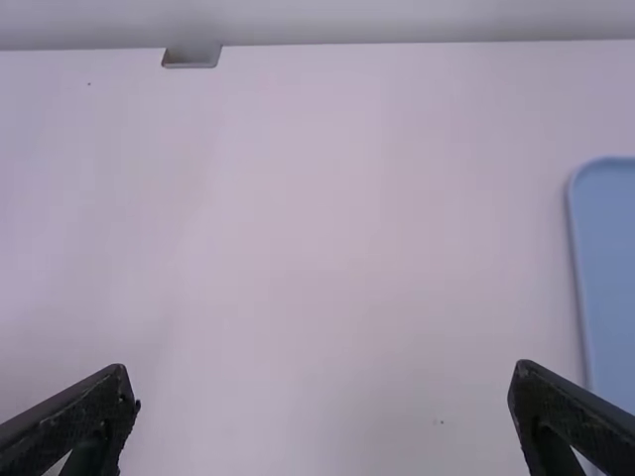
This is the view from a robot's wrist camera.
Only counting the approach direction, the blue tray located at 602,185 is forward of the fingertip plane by 22 centimeters.
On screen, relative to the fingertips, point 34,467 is lower.
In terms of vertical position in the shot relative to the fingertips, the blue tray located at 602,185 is further up.
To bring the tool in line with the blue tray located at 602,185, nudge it right.
